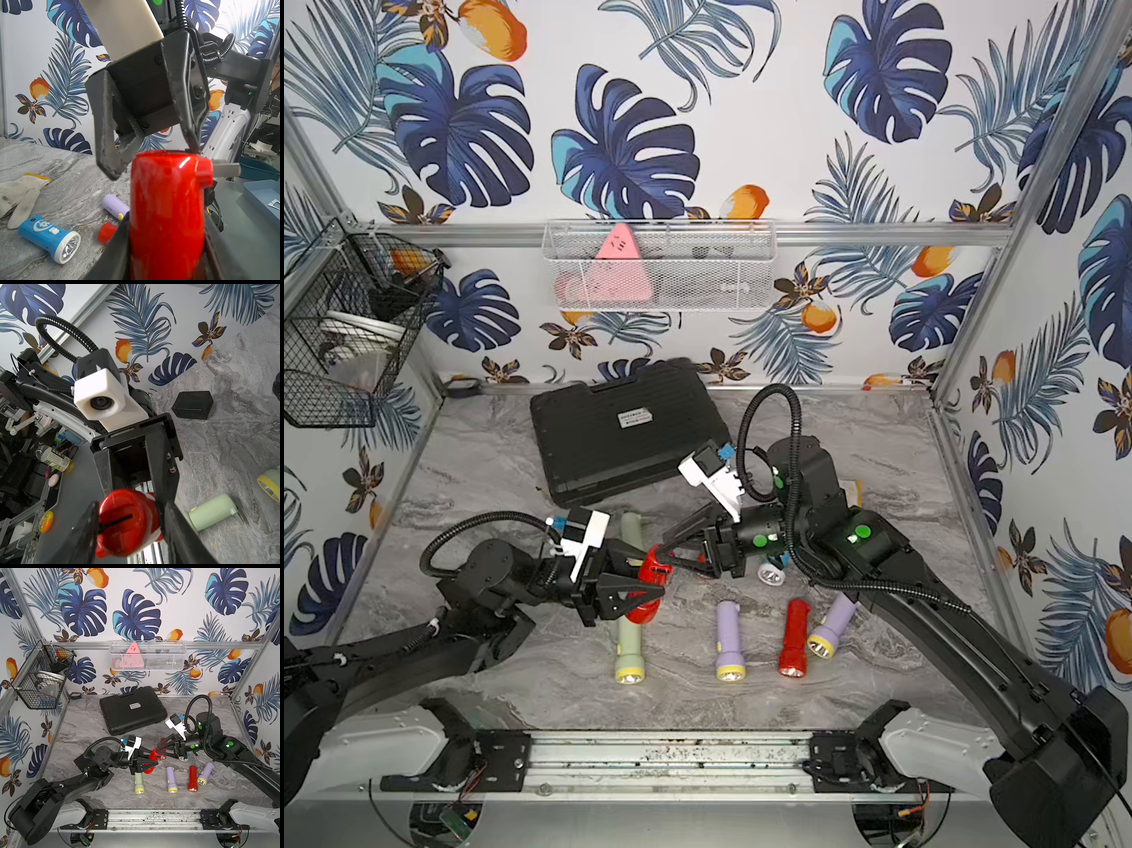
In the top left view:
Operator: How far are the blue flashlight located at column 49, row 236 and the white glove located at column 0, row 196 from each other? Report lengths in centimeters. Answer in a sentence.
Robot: The estimated distance from the white glove located at column 0, row 196 to the blue flashlight located at column 49, row 236 is 16.5 centimetres.
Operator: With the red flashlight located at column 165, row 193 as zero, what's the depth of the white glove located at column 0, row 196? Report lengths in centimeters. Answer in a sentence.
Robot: Compared with the red flashlight located at column 165, row 193, the white glove located at column 0, row 196 is farther from the lens by 34.8 centimetres.
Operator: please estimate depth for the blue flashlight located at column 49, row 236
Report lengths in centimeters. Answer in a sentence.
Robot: The blue flashlight located at column 49, row 236 lies at roughly 33.3 centimetres from the camera.
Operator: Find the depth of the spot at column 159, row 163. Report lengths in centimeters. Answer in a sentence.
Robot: From the lens, the spot at column 159, row 163 is about 6.6 centimetres away.
